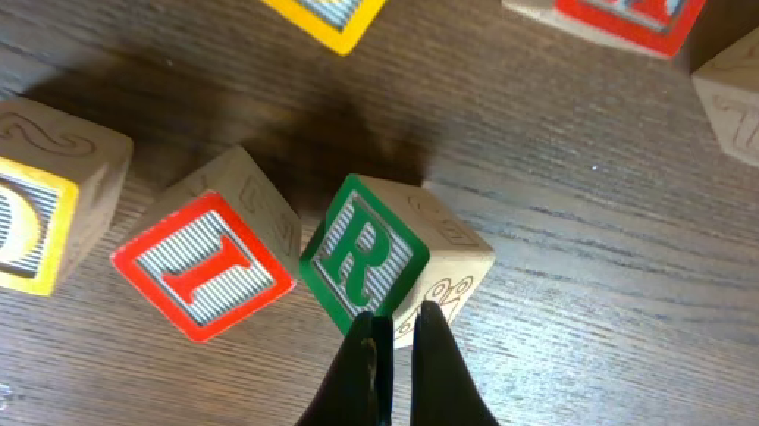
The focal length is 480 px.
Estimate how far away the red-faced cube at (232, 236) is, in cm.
11.1
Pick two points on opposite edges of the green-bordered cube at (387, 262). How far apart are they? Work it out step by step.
Physical span ≈ 3.9 cm
Opposite edges: (325, 218), (457, 313)
Span in pixels = √((457 − 325)² + (313 − 218)²) = 163 px
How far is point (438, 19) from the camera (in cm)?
12.0
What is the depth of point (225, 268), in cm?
10.5
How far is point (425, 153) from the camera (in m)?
0.133
